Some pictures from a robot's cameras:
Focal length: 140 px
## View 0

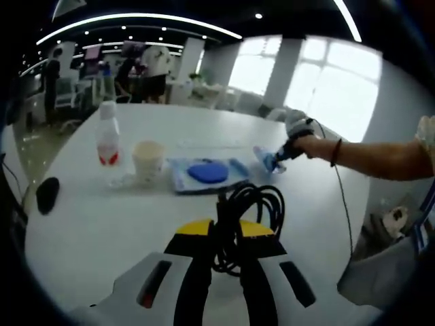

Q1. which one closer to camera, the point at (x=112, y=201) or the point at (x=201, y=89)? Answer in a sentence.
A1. Looking at the point at (x=112, y=201) and the point at (x=201, y=89), the camera sits closer to the point at (x=112, y=201).

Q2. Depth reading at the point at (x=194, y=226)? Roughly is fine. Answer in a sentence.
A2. Relative to the camera, the point at (x=194, y=226) sits at a depth of 0.1 metres.

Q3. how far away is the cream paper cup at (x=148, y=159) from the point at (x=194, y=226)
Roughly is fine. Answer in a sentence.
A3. Taking depth into account, the point at (x=194, y=226) and the cream paper cup at (x=148, y=159) are 0.2 metres apart.

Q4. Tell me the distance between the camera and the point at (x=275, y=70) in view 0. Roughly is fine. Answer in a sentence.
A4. In camera coordinates, the point at (x=275, y=70) in view 0 has a depth of 2.6 metres.

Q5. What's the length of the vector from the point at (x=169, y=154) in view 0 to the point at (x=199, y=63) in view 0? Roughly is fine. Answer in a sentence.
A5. The segment joining the point at (x=169, y=154) in view 0 and the point at (x=199, y=63) in view 0 has a length of 5.7 metres.

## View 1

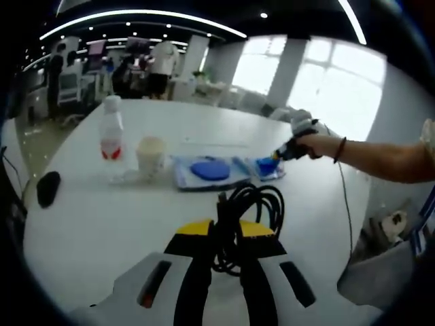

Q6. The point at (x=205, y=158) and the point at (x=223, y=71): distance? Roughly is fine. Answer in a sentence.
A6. The direct distance between the point at (x=205, y=158) and the point at (x=223, y=71) works out to 5.1 metres.

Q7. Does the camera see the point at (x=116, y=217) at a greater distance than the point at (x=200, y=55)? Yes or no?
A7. no

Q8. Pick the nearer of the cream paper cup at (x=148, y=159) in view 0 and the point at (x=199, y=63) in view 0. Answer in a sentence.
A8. Weighing the cream paper cup at (x=148, y=159) in view 0 against the point at (x=199, y=63) in view 0 for camera distance, the nearer is the cream paper cup at (x=148, y=159) in view 0.

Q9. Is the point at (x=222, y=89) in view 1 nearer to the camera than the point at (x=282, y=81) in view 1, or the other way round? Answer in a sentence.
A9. In the comparison between the point at (x=282, y=81) in view 1 and the point at (x=222, y=89) in view 1, the closer to the camera is the point at (x=282, y=81) in view 1.

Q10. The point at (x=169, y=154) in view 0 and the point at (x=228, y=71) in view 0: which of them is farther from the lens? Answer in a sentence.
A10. From the camera's viewpoint, the farther of the point at (x=169, y=154) in view 0 and the point at (x=228, y=71) in view 0 is the point at (x=228, y=71) in view 0.

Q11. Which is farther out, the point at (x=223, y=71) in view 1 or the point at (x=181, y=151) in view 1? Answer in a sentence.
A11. Of the point at (x=223, y=71) in view 1 and the point at (x=181, y=151) in view 1, the camera is farther from the point at (x=223, y=71) in view 1.

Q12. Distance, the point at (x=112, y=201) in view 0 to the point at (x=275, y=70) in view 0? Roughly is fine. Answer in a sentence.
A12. The point at (x=275, y=70) in view 0 lies at a distance from the point at (x=112, y=201) in view 0 of about 3.4 metres.

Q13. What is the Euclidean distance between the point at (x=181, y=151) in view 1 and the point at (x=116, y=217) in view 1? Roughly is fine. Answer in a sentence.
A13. The distance of the point at (x=181, y=151) in view 1 from the point at (x=116, y=217) in view 1 is about 0.3 metres.

